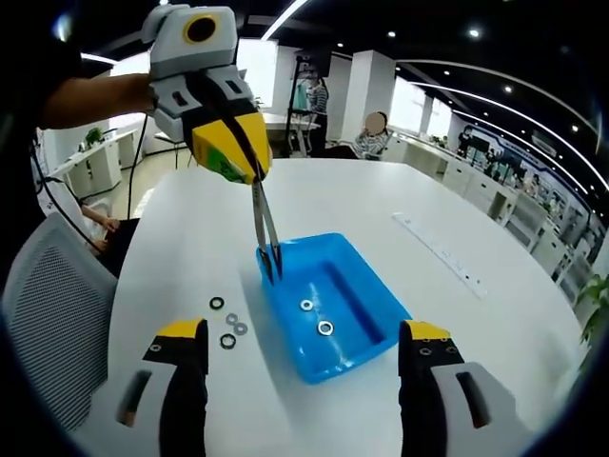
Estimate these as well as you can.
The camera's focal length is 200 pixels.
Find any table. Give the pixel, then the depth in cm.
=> (x=189, y=248), 29.1 cm
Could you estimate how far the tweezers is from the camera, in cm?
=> 13.0 cm
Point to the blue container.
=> (x=381, y=297)
